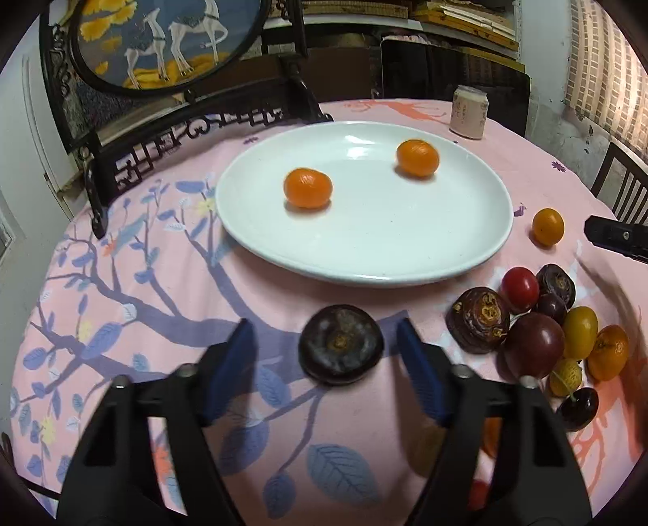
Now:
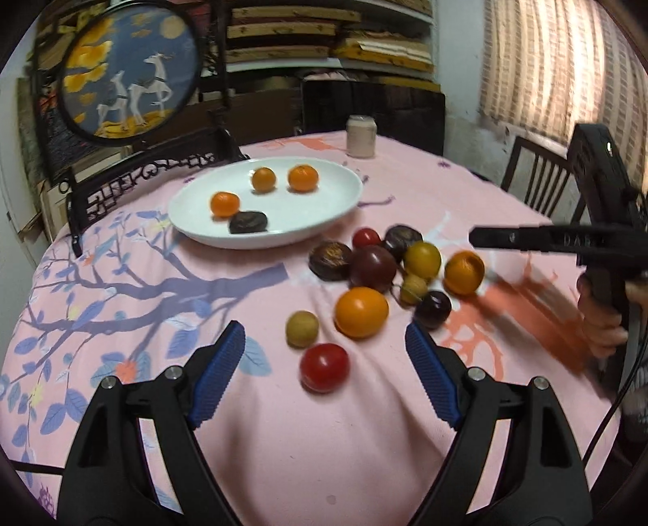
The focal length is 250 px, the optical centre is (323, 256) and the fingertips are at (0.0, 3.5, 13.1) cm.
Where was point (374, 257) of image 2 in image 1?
[545, 335]
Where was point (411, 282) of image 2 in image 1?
[568, 370]
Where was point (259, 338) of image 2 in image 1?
[365, 451]
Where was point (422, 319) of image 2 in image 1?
[567, 423]
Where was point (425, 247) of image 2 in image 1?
[587, 317]
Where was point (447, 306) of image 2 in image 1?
[594, 406]
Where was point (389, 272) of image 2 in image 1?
[555, 357]
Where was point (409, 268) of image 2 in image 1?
[568, 347]
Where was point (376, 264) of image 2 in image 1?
[545, 347]
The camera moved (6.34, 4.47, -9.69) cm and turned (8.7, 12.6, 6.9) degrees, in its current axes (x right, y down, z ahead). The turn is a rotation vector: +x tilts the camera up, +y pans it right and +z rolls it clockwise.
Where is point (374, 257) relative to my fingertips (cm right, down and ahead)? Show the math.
In image 1: (545, 335)
Lens distortion: too large to triangulate
Depth ≈ 20.0 cm
Right of the camera = (x − centre x) × depth ÷ focal length = (374 − 323) × 20.0 ÷ 250 = 4.1 cm
Down from the camera = (y − centre y) × depth ÷ focal length = (257 − 256) × 20.0 ÷ 250 = 0.1 cm
Offset = (right, down, depth) − fingertips = (4.1, 0.1, 20.0) − (0.0, 3.5, 13.1) = (4.1, -3.4, 6.9) cm
Between the fingers? no
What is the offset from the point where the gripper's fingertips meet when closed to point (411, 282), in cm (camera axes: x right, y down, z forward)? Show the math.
In image 1: (568, 370)
Lens distortion: too large to triangulate
Depth ≈ 19.3 cm
Right of the camera ≈ 7.1 cm
Down from the camera ≈ 2.1 cm
Offset = (right, down, depth) − fingertips = (7.1, 2.1, 19.3) − (0.0, 3.5, 13.1) = (7.1, -1.4, 6.2) cm
Between the fingers? no
